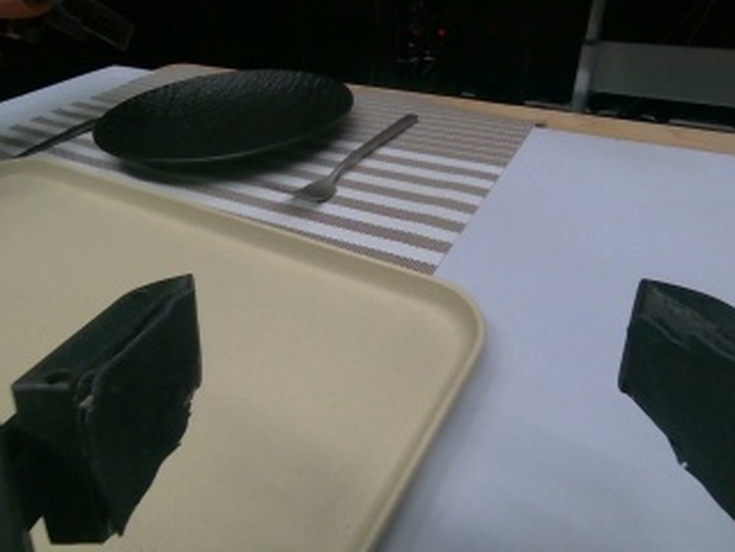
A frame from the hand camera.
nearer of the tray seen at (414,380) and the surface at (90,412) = the surface at (90,412)
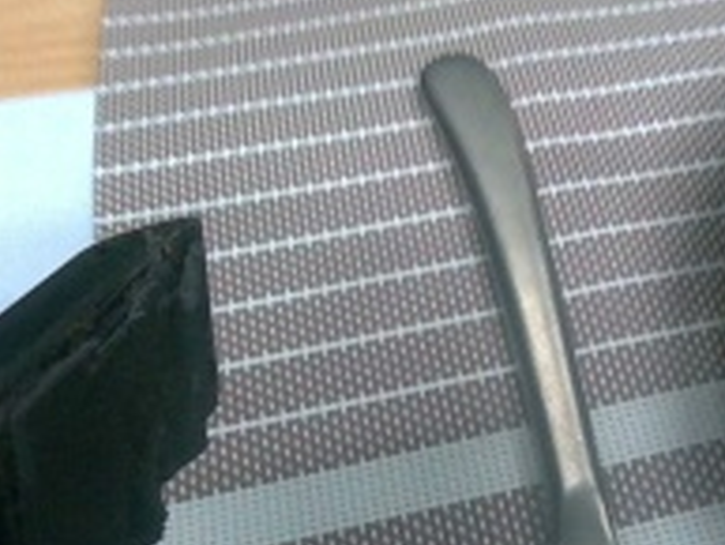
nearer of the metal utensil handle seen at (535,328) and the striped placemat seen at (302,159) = the metal utensil handle
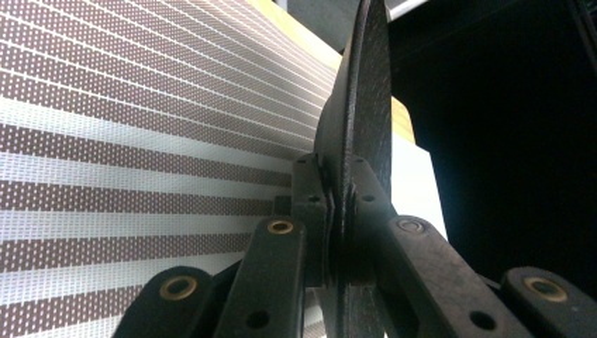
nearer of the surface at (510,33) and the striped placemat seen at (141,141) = the striped placemat seen at (141,141)
